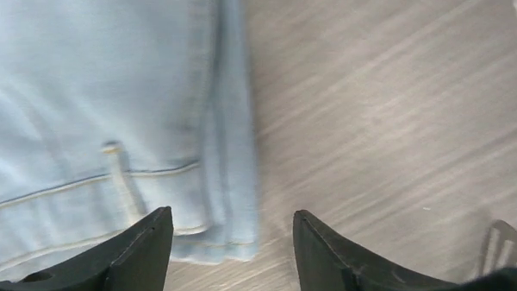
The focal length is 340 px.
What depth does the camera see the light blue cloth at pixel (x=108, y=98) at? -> Looks like 18.8 cm.
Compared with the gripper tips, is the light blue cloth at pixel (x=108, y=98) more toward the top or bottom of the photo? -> The light blue cloth at pixel (x=108, y=98) is nearer the top of the photo than the gripper tips.
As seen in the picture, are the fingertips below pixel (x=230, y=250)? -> No.
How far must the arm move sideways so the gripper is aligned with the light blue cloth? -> It comes to 6.9 cm left.
